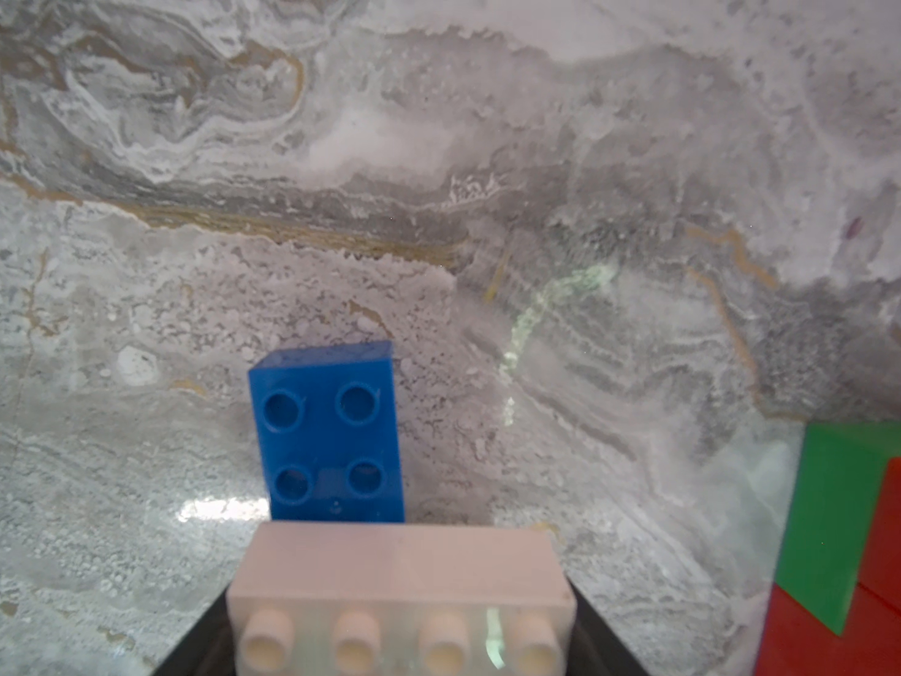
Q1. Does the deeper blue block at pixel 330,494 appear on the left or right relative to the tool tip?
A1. Left.

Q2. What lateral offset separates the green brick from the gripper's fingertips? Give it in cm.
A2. Right by 11.4 centimeters.

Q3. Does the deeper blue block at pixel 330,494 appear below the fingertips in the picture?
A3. No.

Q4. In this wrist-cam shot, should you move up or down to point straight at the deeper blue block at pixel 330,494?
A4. Up.

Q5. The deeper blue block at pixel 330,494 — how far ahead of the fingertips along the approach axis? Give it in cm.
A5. 0.7 centimeters.

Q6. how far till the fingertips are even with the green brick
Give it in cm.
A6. 2.2 centimeters.

